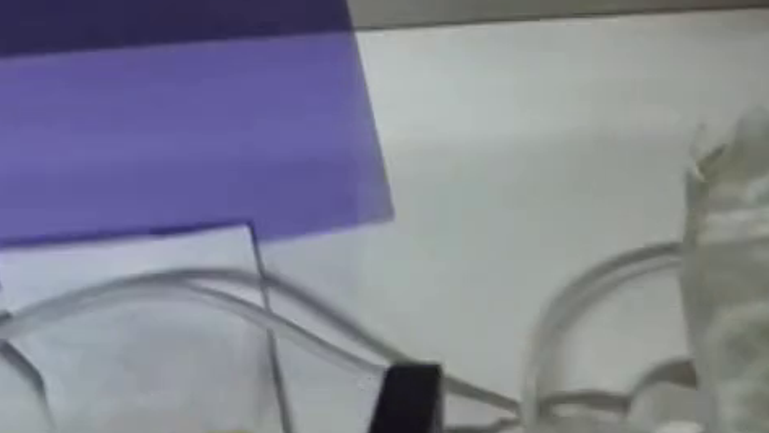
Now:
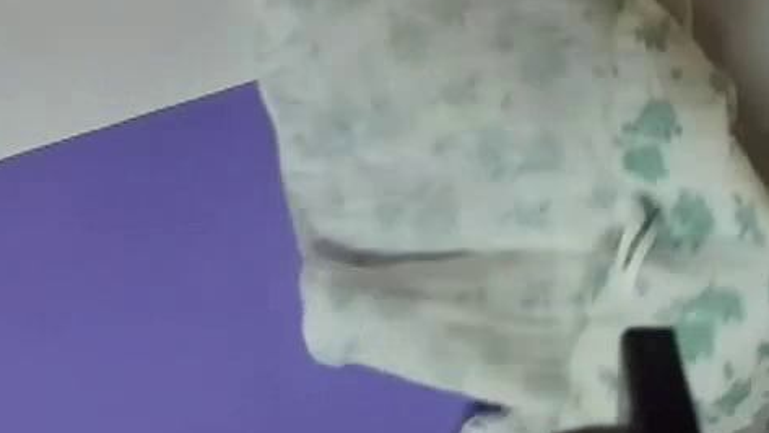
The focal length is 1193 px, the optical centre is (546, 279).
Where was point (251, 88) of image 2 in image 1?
out of view
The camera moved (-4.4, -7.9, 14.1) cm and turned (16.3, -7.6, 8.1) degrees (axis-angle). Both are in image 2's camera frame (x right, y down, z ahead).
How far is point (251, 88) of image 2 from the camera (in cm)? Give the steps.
In image 1: out of view, so can't triangulate
Estimated depth ≈ 38.2 cm
